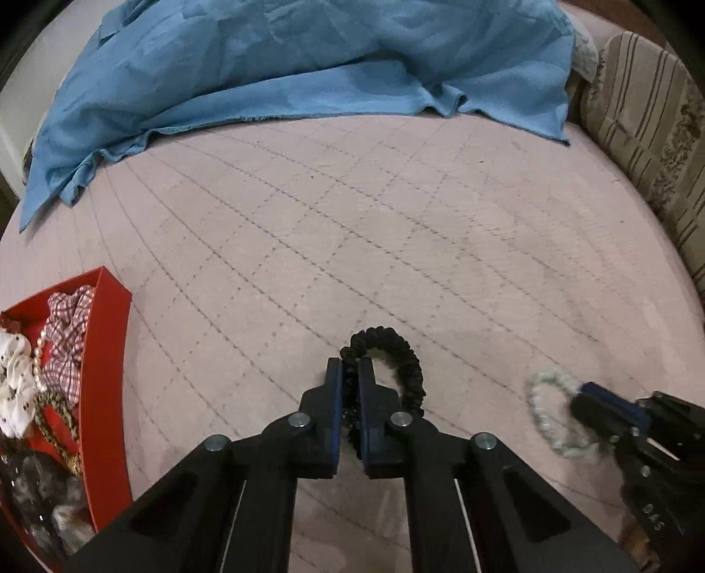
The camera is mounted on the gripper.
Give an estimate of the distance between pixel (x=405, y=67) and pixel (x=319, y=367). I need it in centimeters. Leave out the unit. 38.4
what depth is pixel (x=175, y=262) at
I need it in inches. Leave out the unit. 6.3
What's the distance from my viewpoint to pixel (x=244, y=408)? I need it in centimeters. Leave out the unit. 12.0
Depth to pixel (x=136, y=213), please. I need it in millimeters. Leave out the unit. 186
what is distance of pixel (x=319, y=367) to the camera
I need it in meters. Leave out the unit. 0.132
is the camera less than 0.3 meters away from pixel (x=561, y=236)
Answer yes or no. Yes
